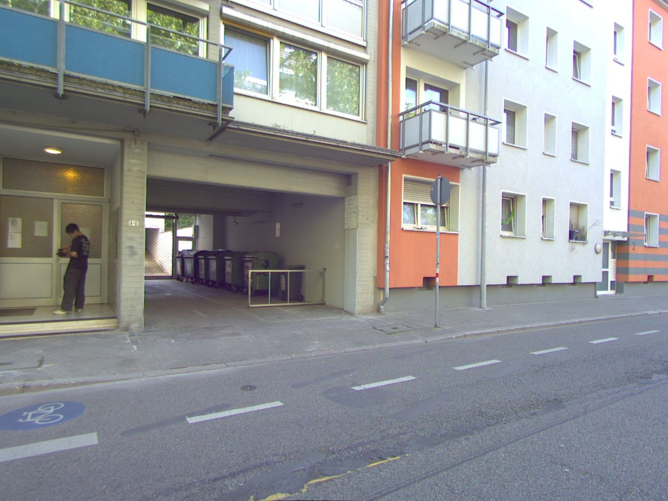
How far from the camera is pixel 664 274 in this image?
64.1 ft

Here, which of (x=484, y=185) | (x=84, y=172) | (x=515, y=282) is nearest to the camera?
(x=84, y=172)

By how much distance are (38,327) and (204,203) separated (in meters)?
7.07

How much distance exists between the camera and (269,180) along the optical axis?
31.0ft

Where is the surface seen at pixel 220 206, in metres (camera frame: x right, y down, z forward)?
(-4.01, -1.47, 14.30)

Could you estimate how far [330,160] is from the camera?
975 cm

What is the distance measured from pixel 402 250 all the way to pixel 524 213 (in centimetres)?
540

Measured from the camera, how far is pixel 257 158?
8.92m

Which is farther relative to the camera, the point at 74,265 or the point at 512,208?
the point at 512,208

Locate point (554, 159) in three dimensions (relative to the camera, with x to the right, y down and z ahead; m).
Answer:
(7.53, -2.99, 14.58)

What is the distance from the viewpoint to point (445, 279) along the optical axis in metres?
11.6

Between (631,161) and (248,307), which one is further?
(631,161)

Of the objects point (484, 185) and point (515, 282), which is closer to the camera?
point (484, 185)

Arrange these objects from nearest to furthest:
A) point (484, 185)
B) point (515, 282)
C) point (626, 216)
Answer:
1. point (484, 185)
2. point (515, 282)
3. point (626, 216)

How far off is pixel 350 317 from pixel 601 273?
13534 millimetres

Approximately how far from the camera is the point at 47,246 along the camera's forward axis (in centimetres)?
860

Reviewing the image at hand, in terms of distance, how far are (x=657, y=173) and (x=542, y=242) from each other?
932 centimetres

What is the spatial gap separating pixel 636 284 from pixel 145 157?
2005cm

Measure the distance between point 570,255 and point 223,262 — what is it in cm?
1271

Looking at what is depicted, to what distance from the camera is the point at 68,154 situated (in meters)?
8.59

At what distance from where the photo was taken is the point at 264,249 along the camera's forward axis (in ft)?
43.1

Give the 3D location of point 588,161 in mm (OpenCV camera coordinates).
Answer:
(9358, -3171, 15774)

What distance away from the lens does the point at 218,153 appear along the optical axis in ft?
28.7
